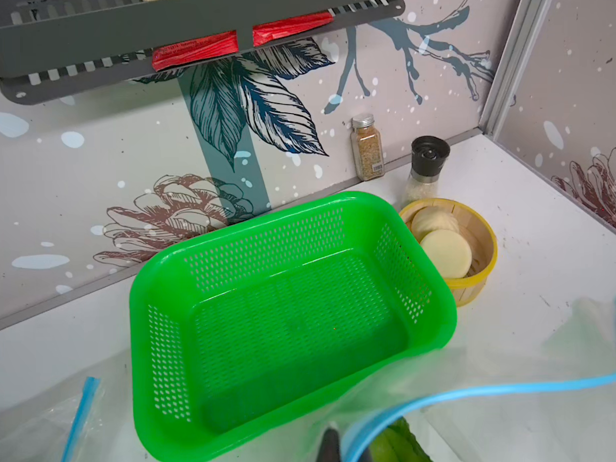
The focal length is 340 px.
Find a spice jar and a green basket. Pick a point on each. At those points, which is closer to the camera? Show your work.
Spice jar: at (364, 136), depth ≈ 65.2 cm
Green basket: at (285, 303), depth ≈ 52.4 cm
Depths: 52.4 < 65.2
Closer: green basket
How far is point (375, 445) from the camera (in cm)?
18.9
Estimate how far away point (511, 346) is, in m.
0.488
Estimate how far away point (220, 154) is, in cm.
56.9
